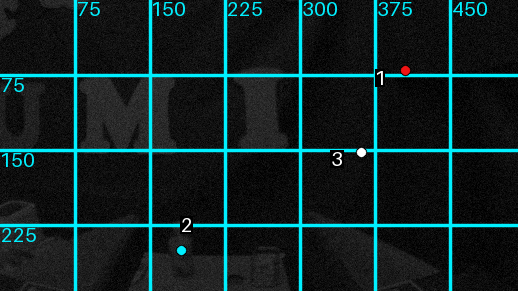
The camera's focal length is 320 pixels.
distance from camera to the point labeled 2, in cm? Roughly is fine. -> approximately 75 cm
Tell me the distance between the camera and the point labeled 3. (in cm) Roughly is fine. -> approximately 103 cm
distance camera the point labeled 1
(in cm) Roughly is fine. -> approximately 91 cm
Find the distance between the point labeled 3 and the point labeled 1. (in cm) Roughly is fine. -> approximately 35 cm
